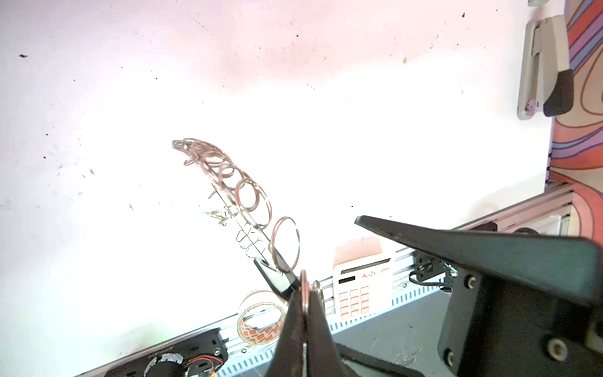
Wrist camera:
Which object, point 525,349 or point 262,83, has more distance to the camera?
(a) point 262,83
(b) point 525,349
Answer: (a)
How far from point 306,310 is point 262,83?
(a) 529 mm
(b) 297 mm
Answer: (b)
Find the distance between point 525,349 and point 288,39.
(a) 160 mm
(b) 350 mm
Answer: (b)
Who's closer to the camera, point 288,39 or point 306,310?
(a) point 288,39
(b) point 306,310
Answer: (b)
